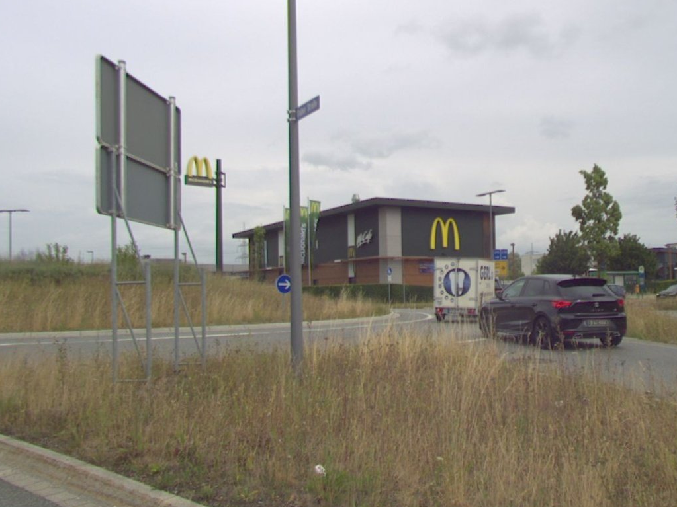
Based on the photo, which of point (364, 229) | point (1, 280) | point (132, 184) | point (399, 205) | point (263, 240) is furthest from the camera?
point (364, 229)

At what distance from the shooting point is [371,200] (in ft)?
197

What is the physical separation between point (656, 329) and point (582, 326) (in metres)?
4.17

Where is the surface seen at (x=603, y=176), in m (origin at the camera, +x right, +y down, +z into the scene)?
(11.01, -3.13, 26.38)

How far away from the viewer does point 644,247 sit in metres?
68.4

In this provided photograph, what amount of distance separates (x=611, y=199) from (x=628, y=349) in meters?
15.6

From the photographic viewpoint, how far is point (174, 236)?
8.76m

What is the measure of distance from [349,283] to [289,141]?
2370 inches

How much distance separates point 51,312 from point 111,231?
12.4m

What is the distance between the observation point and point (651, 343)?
13.7 metres

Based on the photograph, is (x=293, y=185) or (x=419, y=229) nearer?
(x=293, y=185)

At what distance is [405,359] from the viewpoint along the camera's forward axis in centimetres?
858

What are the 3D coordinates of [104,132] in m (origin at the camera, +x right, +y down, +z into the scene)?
(-2.40, -1.22, 7.25)

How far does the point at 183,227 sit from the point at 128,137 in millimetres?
1560

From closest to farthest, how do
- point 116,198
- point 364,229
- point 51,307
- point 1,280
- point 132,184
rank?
point 116,198 < point 132,184 < point 51,307 < point 1,280 < point 364,229

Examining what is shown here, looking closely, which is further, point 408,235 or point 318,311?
point 408,235

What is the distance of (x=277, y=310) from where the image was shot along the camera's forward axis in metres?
23.1

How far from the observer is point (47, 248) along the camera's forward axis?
26.1m

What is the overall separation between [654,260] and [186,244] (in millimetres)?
69213

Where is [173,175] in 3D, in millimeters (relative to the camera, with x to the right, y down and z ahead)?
(-2049, -958, 8709)

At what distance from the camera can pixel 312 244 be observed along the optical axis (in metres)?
66.1

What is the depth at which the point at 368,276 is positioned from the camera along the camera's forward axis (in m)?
64.4

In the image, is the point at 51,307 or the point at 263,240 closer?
the point at 51,307
